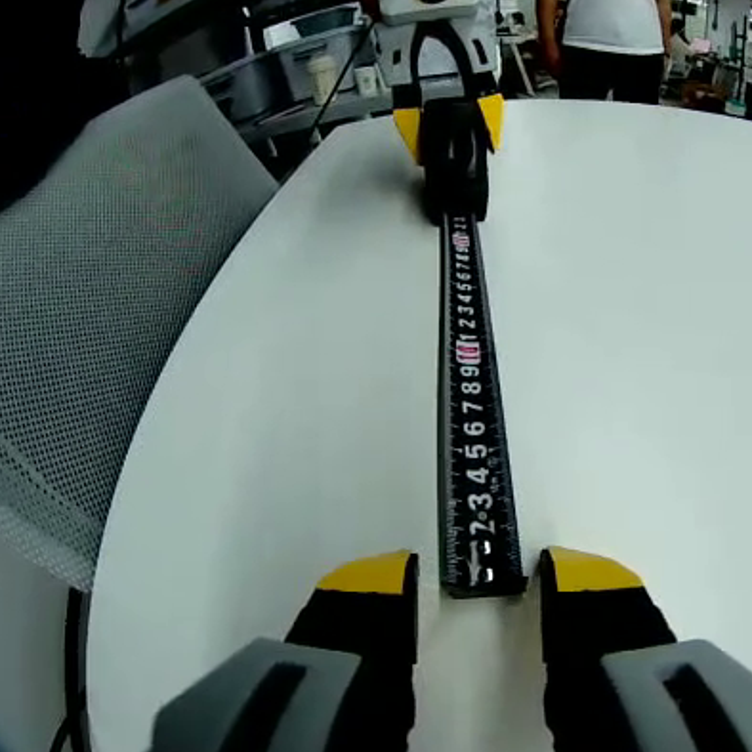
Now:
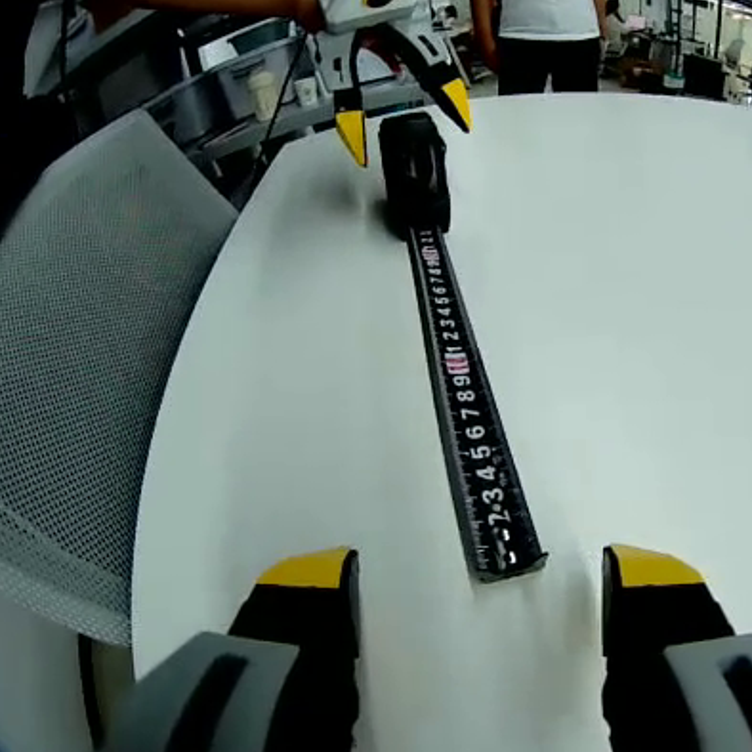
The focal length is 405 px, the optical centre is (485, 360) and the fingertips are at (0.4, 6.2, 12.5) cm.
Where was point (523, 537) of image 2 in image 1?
[506, 553]
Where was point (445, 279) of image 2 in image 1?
[472, 266]
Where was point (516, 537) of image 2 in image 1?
[497, 552]
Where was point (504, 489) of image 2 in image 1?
[494, 496]
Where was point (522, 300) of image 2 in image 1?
[549, 297]
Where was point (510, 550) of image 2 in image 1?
[488, 566]
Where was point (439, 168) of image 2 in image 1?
[480, 154]
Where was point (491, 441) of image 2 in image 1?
[489, 441]
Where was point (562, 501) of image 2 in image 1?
[553, 512]
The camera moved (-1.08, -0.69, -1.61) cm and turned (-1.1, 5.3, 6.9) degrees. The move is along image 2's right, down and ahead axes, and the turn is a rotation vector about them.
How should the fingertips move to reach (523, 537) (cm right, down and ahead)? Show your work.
Same point in image 1: (506, 553)
Lens distortion: large, but it has little effect on this depth
Without the rotation = (506, 553) rotated by (1.1, -5.3, -6.9) degrees = (491, 541)
Parallax in x = 491 - 523 = -32 px
Pixels from centre = 491 - 485 = 6 px
Depth = (focal length * move right - pixels from centre * move ahead) / parallax = (405 * (-1.08) - 6 * (-1.61)) / (-32) = (-437.4 - (-9.66)) / (-32) = -427.74 / (-32) = 13.4 cm
Right of the camera: about 1.4 cm
Down from the camera: about 6.3 cm
Offset = (right, down, depth) - fingertips = (1.4, 6.3, 13.4) - (0.4, 6.2, 12.5) = (1.0, 0.1, 0.9) cm
Between the fingers? maybe
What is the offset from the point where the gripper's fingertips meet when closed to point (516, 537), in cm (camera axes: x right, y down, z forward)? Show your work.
Same point in image 1: (497, 552)
Lens distortion: large, but it has little effect on this depth
Without the rotation = (497, 552) rotated by (1.1, -5.3, -6.9) degrees = (482, 542)
Parallax in x = 482 - 516 = -34 px
Pixels from centre = 482 - 485 = -3 px
Depth = (focal length * move right - pixels from centre * move ahead) / parallax = (405 * (-1.08) - (-3) * (-1.61)) / (-34) = (-437.4 - 4.83) / (-34) = -442.23 / (-34) = 13.0 cm
Right of the camera: about 1.1 cm
Down from the camera: about 6.1 cm
Offset = (right, down, depth) - fingertips = (1.1, 6.1, 13.0) - (0.4, 6.2, 12.5) = (0.7, -0.1, 0.5) cm
Between the fingers? yes
